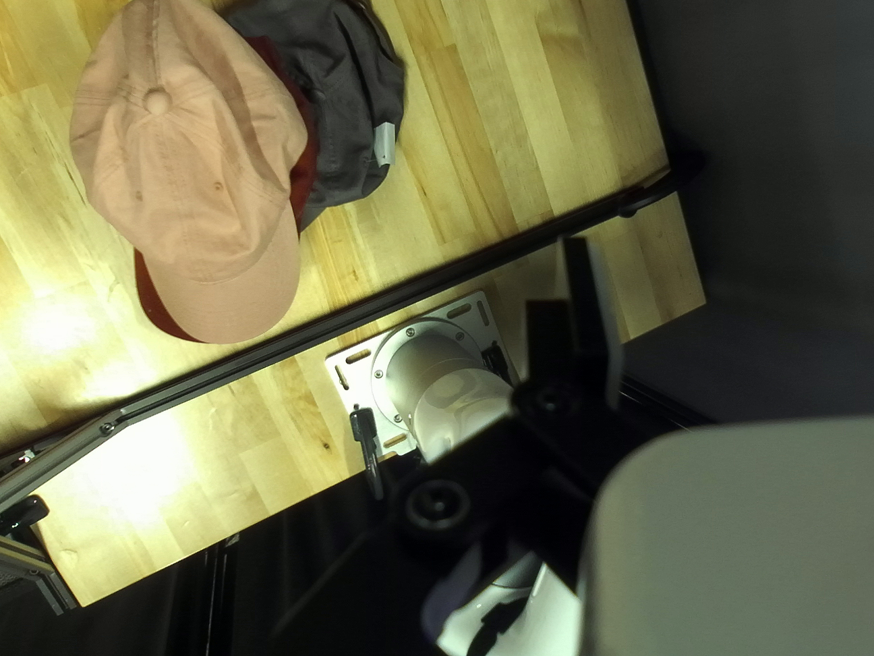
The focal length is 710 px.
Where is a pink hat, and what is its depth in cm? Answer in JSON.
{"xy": [186, 118], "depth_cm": 52.2}
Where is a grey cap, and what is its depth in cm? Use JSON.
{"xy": [321, 27], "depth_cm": 61.3}
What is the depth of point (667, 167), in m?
0.808
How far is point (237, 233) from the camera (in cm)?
55.9
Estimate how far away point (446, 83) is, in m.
0.714
